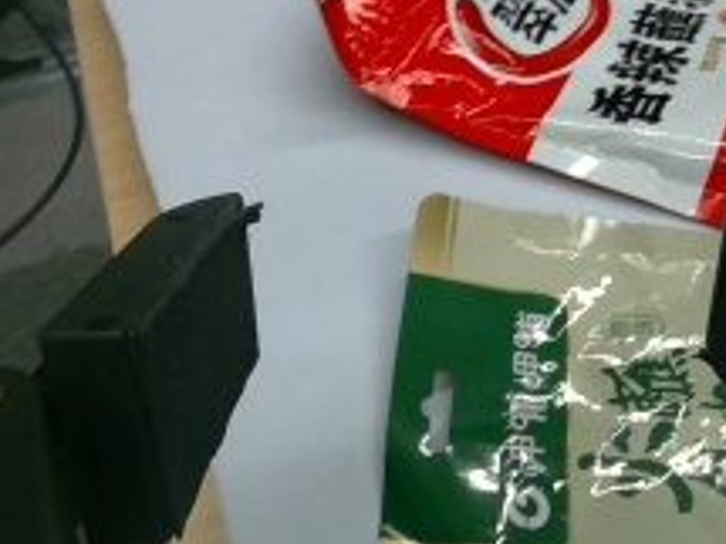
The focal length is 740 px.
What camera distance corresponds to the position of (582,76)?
264 mm

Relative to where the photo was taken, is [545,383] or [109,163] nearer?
[545,383]

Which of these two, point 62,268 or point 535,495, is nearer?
point 535,495

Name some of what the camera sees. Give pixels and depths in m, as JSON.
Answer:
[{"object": "green pouch", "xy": [568, 447], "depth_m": 0.189}]

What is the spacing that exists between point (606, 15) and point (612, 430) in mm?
176

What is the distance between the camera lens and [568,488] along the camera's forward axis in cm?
18.3

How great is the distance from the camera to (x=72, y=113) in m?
1.350

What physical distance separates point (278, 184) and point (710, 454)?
0.159 metres

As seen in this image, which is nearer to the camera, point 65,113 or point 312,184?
point 312,184

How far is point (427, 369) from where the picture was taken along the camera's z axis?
20.1 centimetres

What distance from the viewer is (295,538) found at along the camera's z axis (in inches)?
7.27

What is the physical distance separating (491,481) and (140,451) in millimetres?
125

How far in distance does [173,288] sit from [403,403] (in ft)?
0.401

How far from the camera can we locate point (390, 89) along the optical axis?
25.8 cm

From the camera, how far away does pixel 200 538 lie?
0.622 feet

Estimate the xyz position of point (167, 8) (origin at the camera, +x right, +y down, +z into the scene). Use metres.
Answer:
(-0.081, -0.111, 0.318)

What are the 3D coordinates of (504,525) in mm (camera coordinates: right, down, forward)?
(35, 63, 178)

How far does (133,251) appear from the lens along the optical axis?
3.74 inches
